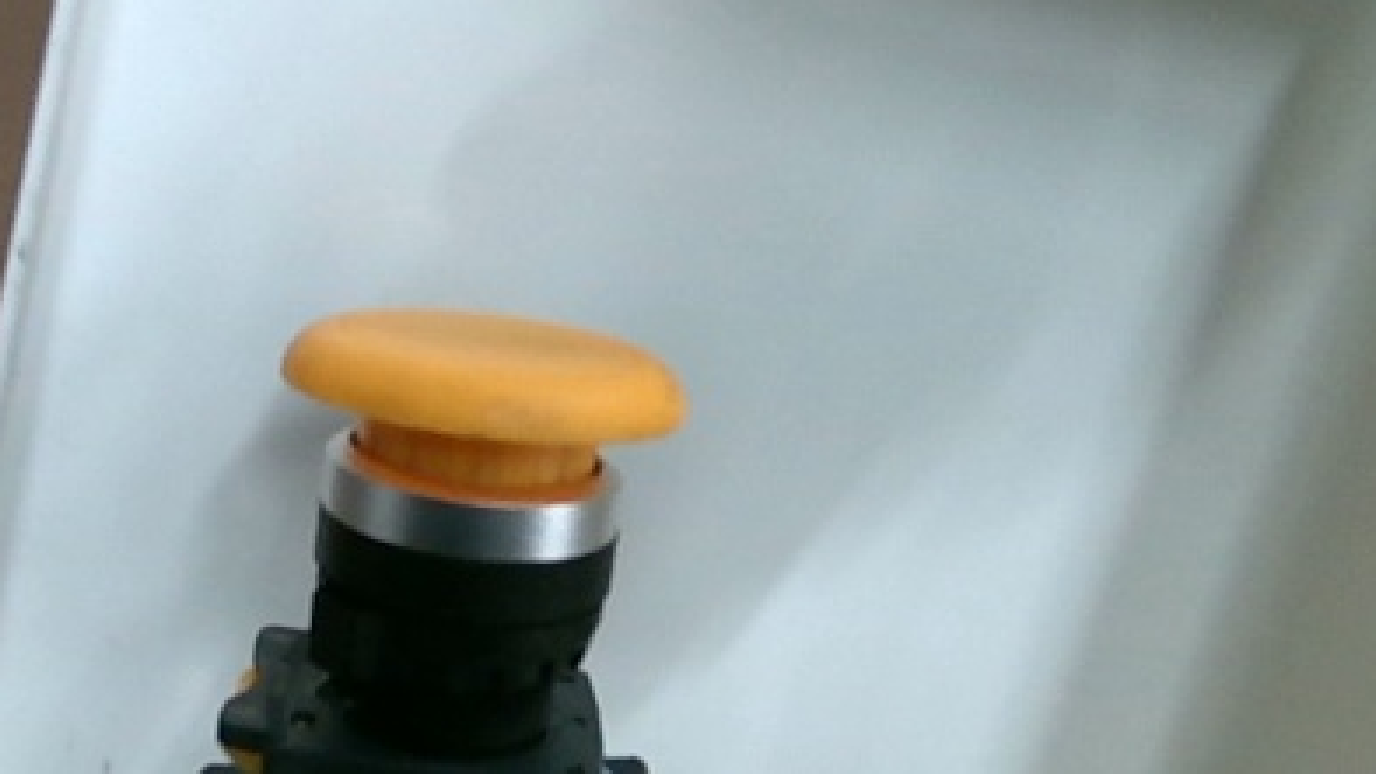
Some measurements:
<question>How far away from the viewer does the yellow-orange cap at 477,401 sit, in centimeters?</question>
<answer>12.6 centimeters or so.</answer>
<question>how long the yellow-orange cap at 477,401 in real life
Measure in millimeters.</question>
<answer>Around 38 millimeters long.</answer>
